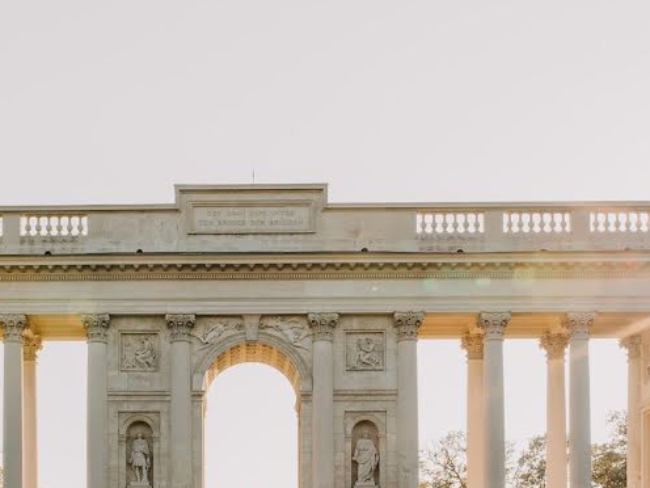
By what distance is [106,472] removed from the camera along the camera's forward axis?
218 feet

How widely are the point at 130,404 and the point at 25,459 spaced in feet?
18.3

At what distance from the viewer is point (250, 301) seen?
2656 inches

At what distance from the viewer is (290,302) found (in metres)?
67.4

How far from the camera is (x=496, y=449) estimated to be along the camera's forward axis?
66.9 meters

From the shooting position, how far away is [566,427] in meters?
72.1

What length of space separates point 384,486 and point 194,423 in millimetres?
8197

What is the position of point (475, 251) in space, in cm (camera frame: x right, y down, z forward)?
(616, 30, 6767)

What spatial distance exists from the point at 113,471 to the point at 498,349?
54.4 ft

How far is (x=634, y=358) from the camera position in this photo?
7101cm

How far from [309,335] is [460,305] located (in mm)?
6320

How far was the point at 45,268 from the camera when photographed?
219 ft

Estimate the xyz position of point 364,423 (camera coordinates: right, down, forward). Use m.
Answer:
(1.66, 7.42, 68.02)

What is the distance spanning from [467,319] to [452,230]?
3884 millimetres

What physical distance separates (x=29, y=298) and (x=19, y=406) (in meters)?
4.43

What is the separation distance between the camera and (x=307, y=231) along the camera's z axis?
68161 millimetres

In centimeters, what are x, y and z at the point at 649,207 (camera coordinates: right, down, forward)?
(1351, -150, 6892)

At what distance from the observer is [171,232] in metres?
68.0
